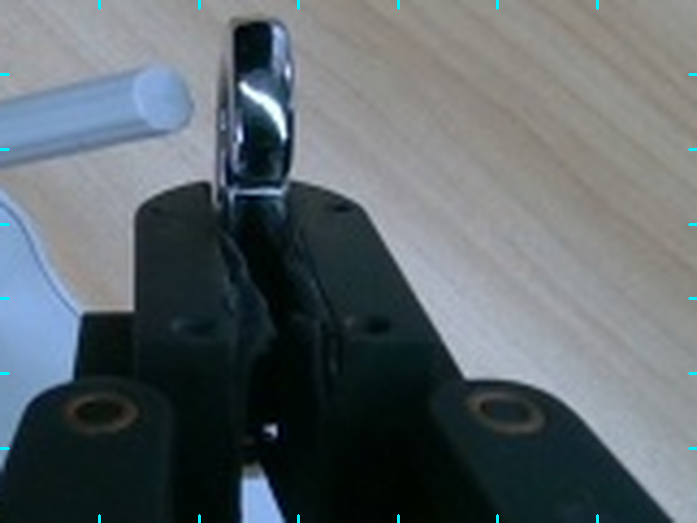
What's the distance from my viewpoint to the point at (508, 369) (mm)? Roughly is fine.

271

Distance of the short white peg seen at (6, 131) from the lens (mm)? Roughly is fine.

96

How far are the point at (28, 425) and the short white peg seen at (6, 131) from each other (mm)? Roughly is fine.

40

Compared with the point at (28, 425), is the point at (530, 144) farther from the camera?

Yep.

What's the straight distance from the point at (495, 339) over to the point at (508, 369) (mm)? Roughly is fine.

9

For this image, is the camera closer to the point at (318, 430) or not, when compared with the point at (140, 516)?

Nope.

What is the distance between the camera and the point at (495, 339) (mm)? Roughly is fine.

272

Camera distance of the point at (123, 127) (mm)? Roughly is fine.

93

